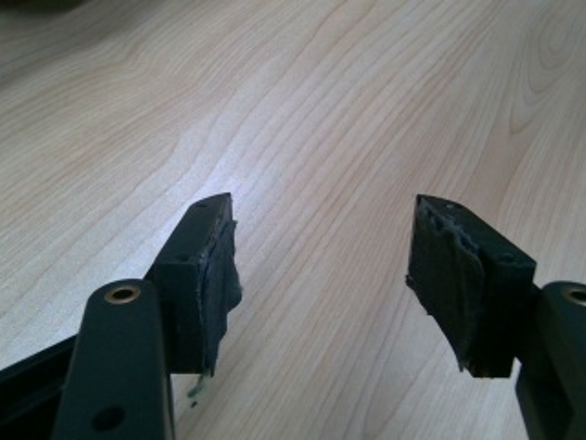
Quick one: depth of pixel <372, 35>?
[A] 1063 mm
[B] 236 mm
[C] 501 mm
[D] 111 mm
B
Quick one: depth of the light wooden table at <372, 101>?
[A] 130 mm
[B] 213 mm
B
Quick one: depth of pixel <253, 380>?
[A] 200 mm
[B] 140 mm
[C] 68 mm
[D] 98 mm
B
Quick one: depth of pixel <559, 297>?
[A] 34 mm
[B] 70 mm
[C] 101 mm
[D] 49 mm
B
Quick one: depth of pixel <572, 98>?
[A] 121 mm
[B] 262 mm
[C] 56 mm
B
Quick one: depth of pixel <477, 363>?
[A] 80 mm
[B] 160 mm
A
